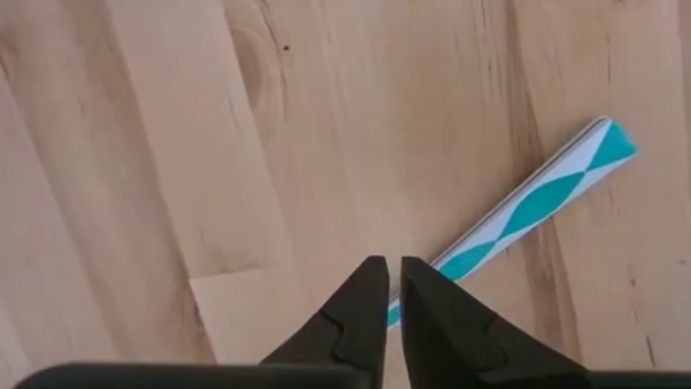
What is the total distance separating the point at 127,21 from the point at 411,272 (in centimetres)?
13.8

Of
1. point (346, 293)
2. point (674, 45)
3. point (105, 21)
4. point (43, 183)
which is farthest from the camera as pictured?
point (43, 183)

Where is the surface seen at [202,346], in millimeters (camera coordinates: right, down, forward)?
(-60, 64, 194)

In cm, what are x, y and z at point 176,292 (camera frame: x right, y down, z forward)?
(-6.9, 4.0, 18.9)

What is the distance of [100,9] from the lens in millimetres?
164

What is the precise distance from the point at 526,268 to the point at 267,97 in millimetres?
111

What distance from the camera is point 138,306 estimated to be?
0.194 metres

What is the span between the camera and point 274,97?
16.2 cm

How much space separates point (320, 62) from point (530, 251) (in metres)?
0.099

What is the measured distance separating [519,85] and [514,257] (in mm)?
60

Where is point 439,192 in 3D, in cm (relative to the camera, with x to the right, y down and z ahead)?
(3.3, -0.1, 16.1)

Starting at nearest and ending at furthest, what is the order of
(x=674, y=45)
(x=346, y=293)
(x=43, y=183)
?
(x=346, y=293), (x=674, y=45), (x=43, y=183)

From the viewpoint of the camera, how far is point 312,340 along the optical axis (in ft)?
0.215

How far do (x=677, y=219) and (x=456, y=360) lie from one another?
0.128 metres

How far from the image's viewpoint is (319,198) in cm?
16.9

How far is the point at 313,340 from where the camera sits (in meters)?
0.065

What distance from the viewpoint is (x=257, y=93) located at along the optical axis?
0.533ft

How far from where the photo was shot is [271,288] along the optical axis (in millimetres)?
181

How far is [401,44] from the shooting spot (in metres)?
0.150

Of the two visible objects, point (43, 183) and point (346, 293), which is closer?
point (346, 293)

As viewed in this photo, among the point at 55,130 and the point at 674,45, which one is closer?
the point at 674,45

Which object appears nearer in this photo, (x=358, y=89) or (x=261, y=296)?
(x=358, y=89)

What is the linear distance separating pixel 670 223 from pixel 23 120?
24.1 cm
